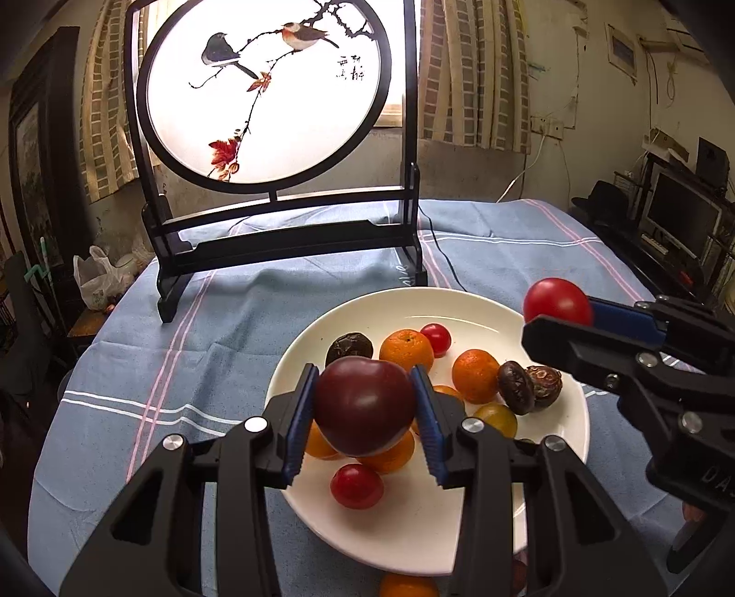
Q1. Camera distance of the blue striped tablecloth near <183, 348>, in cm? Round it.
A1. 27

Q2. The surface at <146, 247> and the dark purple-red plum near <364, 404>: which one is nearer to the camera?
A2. dark purple-red plum near <364, 404>

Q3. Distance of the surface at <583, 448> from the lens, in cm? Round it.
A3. 14

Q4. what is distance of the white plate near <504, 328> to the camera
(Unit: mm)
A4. 255

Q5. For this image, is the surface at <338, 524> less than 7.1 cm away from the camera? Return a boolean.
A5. false

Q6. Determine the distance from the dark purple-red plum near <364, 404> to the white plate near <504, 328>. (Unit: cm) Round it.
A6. 21

